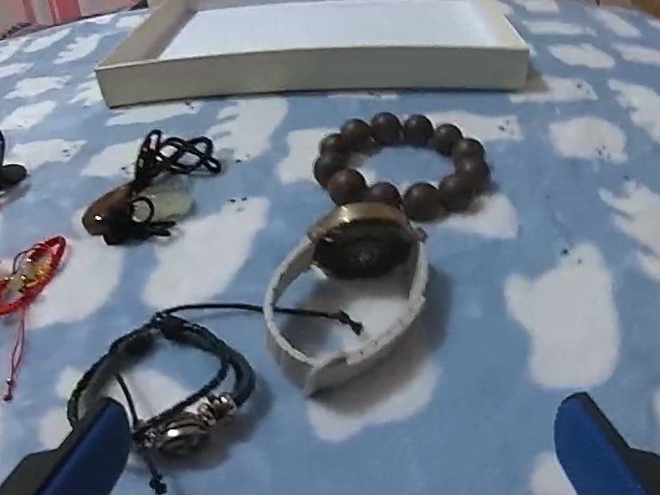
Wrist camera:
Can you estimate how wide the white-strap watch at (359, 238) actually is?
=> 55 millimeters
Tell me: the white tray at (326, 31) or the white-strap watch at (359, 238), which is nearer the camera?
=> The white-strap watch
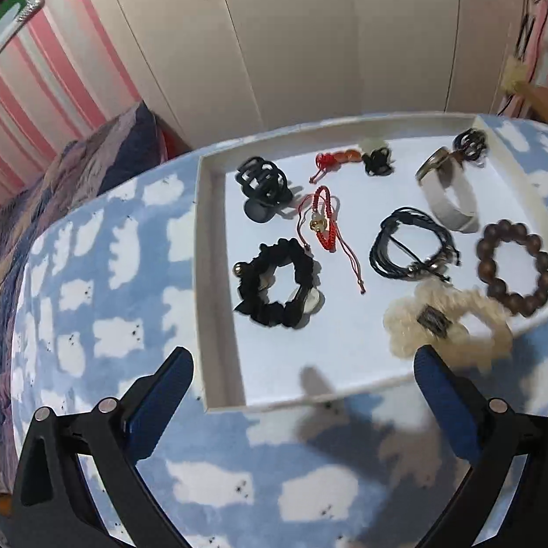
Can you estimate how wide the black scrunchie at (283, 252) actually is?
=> 57 millimeters
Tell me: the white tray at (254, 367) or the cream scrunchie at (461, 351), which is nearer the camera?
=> The cream scrunchie
